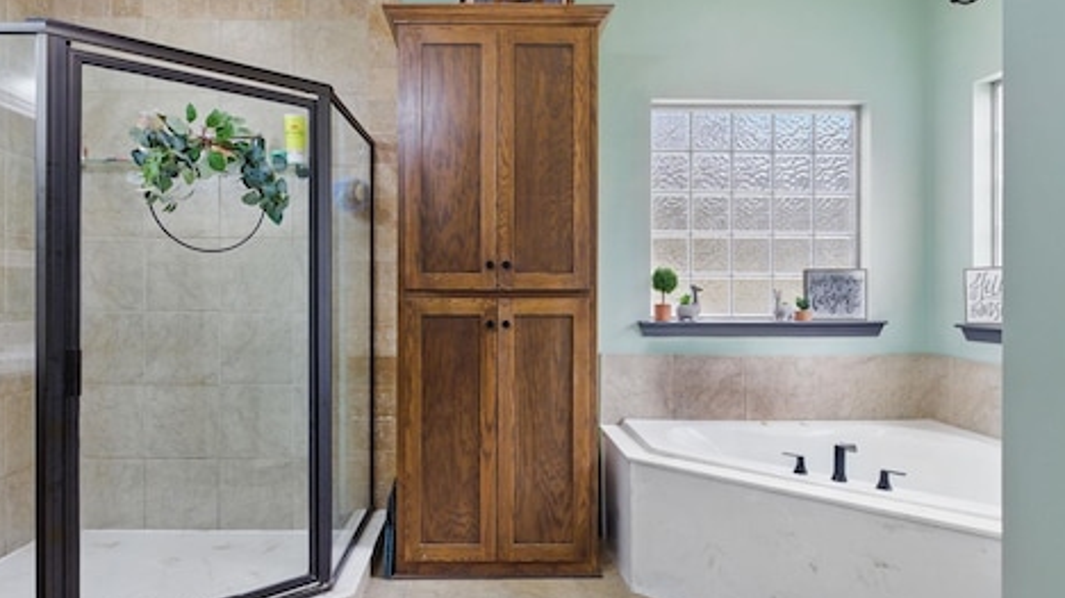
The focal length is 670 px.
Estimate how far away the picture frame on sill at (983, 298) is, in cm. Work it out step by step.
Edges: (983, 266), (983, 324)
Actual span ~ 22.8 cm
Apparent span = 324 - 266 = 58 px
Distance from the camera = focal length * actual span / apparent span = 670 * 22.8 / 58 = 263.4 cm
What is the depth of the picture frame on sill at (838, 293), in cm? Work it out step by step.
Edges: (803, 293), (867, 293)
Actual span ~ 28.5 cm
Apparent span = 867 - 803 = 64 px
Distance from the camera = focal length * actual span / apparent span = 670 * 28.5 / 64 = 298.4 cm
